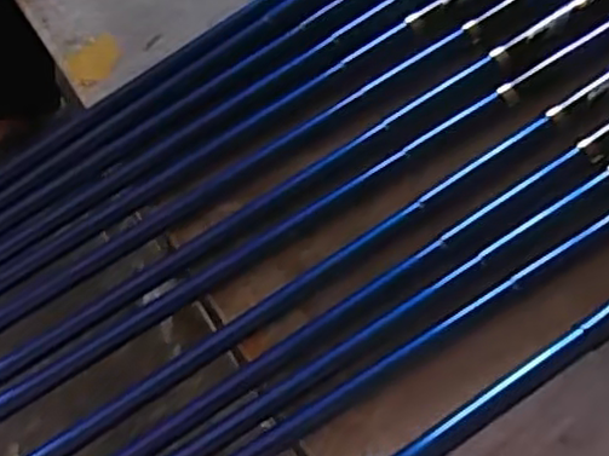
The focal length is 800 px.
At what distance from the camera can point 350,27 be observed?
1.913ft

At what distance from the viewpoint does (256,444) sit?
19.97 inches

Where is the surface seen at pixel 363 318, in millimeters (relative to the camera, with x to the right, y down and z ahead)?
(37, 56, 530)

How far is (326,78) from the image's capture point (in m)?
0.578

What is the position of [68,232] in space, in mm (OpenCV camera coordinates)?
(-163, 2, 544)

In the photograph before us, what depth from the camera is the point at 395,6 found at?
0.586 meters

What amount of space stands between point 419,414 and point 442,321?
6.0cm

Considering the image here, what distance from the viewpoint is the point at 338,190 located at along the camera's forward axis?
21.87 inches

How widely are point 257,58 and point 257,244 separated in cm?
14.0

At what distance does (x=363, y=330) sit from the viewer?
1.737ft

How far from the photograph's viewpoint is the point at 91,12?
23.27 inches

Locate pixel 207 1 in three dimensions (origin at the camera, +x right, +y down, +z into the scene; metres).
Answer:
(-0.075, -0.175, 0.594)

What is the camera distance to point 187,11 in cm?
59.2

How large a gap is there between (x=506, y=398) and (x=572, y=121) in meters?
0.216

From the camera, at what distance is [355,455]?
50.0 cm

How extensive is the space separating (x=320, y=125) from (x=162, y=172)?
0.117m

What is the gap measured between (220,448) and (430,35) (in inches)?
12.54

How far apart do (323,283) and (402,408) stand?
0.090 m
